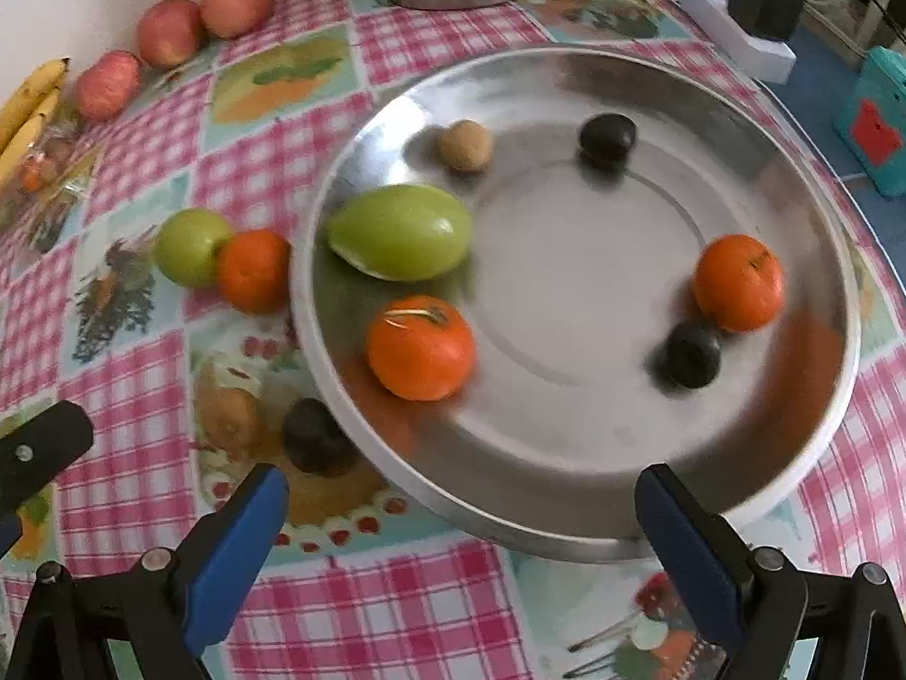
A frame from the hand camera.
In this wrist-camera shot, is the green fruit at pixel <403, 232> to the right or the left of the white power strip?
left
Is the green fruit at pixel <403, 232> too wide for gripper fingers that max out at 1.6 cm? (yes/no)
yes
Ignoring left and right, is the white power strip up or down from the green fruit at pixel <403, 232> in the picture?
up
